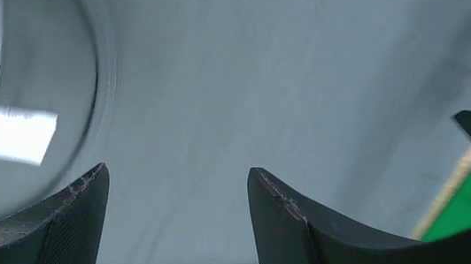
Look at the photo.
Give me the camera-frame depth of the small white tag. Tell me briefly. Somewhere near 7.1 inches.
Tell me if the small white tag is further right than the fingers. nope
